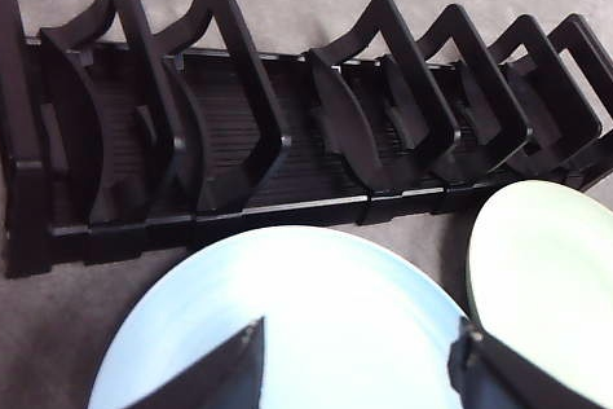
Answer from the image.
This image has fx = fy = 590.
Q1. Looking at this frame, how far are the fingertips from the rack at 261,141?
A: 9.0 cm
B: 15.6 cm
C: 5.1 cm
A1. B

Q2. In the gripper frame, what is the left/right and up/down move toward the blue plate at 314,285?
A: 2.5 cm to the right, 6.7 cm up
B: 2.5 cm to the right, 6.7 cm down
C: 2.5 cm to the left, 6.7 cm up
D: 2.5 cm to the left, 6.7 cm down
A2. D

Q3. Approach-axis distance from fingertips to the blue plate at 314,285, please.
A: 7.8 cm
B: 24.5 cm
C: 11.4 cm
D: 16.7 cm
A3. D

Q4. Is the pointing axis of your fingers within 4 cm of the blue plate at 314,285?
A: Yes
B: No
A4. B

